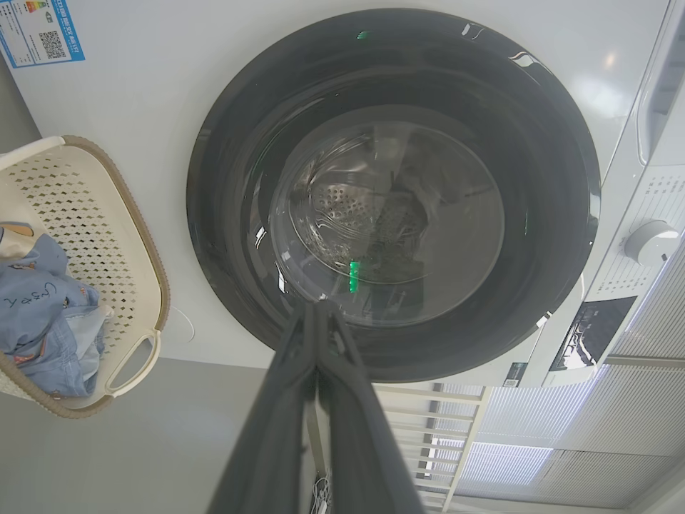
Would you say the surface at (x=54, y=235) sits under 0.2 m away from the camera?
No
How do the surface at (x=69, y=447) and the surface at (x=524, y=415) compare, which is closer to the camera?
The surface at (x=69, y=447)
Which is closest to the camera between the surface at (x=651, y=469) and the surface at (x=601, y=399)?
The surface at (x=601, y=399)
what depth is the surface at (x=522, y=42) at
0.30 m
What's the distance from my viewpoint to the surface at (x=594, y=422)?
2.14 m
Measure the surface at (x=522, y=42) to the surface at (x=54, y=235), straight line.
0.60 m
